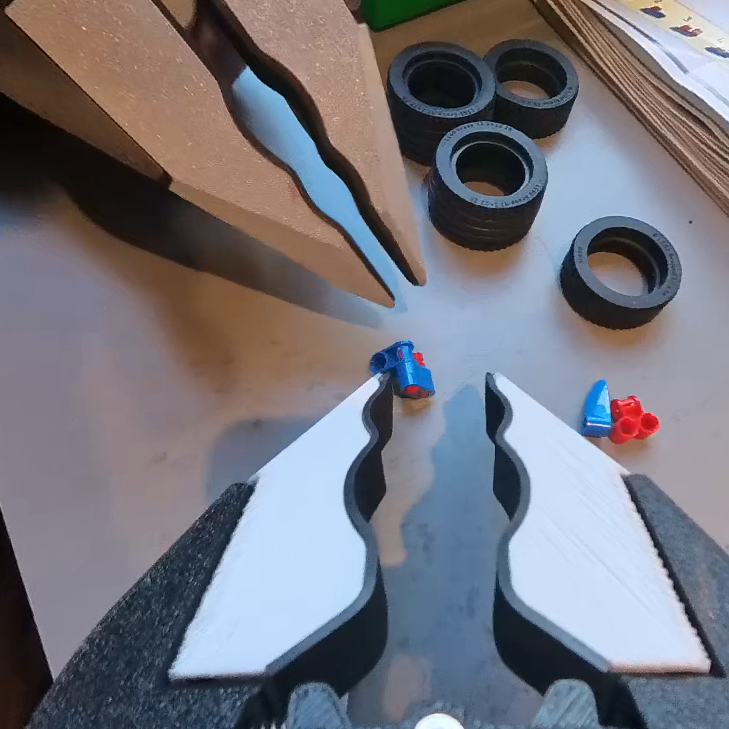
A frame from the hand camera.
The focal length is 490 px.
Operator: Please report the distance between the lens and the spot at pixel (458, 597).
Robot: ~0.138 m
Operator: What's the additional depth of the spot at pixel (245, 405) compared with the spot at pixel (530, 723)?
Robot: ~0.049 m
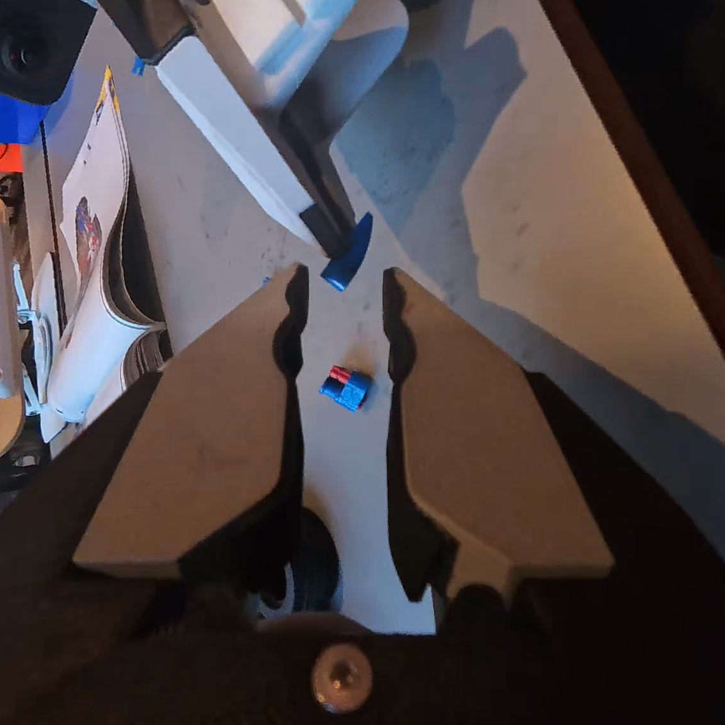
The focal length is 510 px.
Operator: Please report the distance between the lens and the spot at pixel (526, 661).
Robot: ~0.054 m
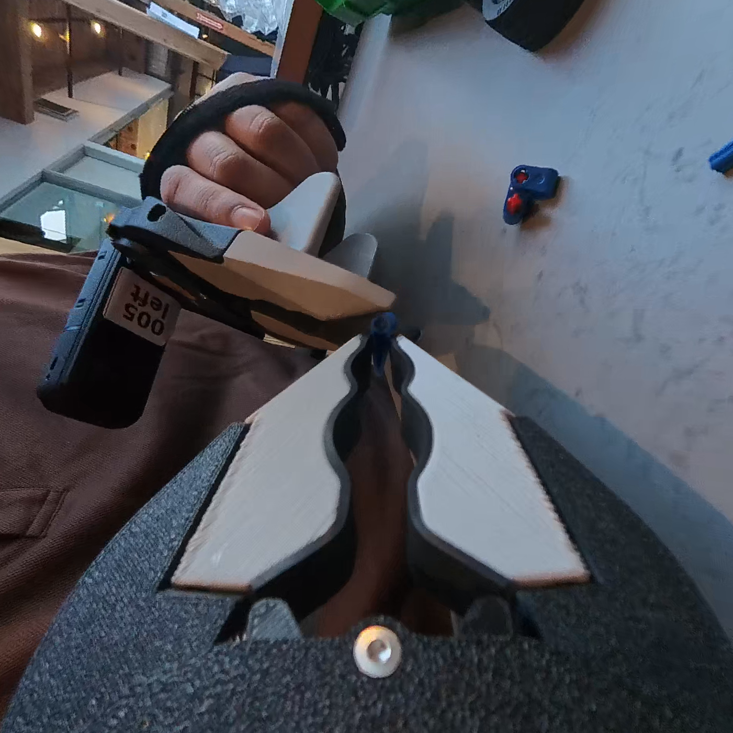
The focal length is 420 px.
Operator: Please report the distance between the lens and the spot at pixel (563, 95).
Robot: ~0.152 m
